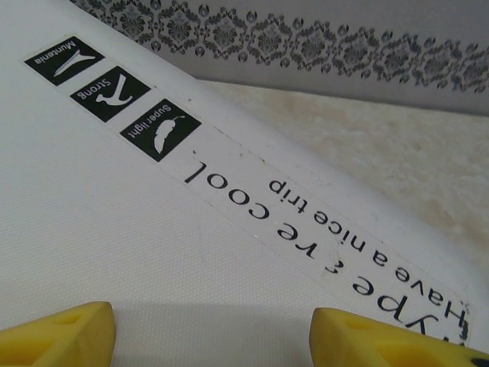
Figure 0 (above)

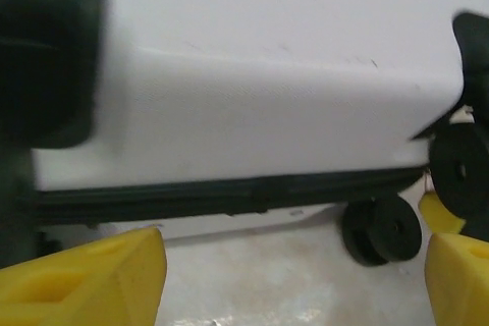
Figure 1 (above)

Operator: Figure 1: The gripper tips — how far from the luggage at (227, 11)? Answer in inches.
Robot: 3.7 inches.
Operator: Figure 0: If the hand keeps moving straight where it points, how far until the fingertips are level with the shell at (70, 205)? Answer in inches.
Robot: 1.6 inches.
